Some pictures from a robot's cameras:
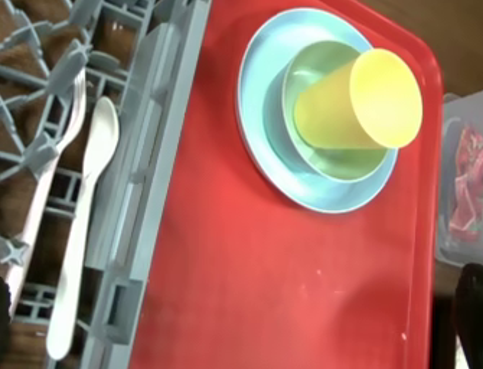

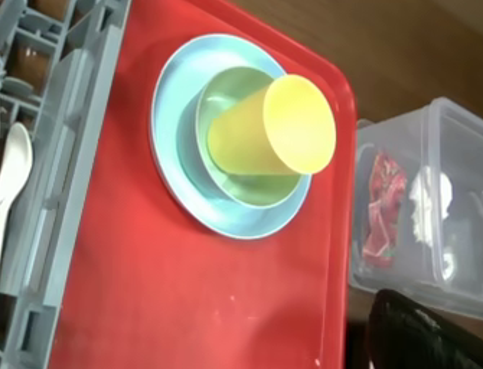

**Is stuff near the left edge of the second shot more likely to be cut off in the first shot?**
no

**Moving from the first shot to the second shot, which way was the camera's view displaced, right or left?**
right

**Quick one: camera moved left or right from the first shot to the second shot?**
right

